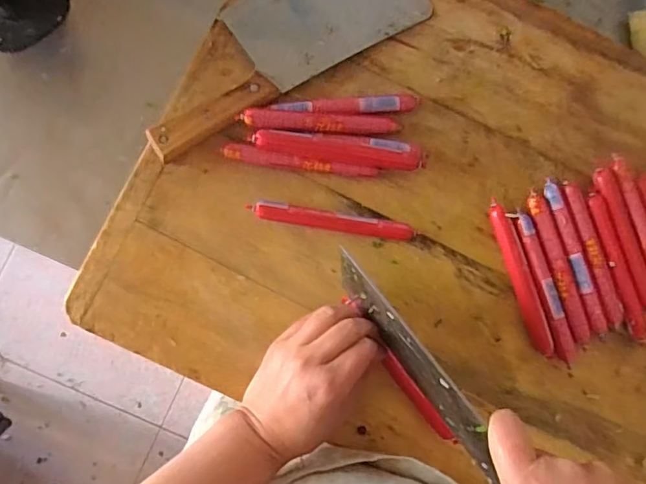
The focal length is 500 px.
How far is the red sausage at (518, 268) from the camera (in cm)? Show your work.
Edge pixels: (494, 199), (547, 356)
Actual span ≈ 14.5 cm
Apparent span = √((547 - 494)² + (356 - 199)²) = 166 px
Distance from the camera = focal length · actual span / apparent span = 500 · 14.5 / 166 = 43.7 cm
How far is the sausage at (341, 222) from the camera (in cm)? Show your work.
Edge pixels: (248, 207), (414, 234)
Actual span ≈ 14.4 cm
Apparent span = √((414 - 248)² + (234 - 207)²) = 168 px
Distance from the camera = focal length · actual span / apparent span = 500 · 14.4 / 168 = 42.9 cm
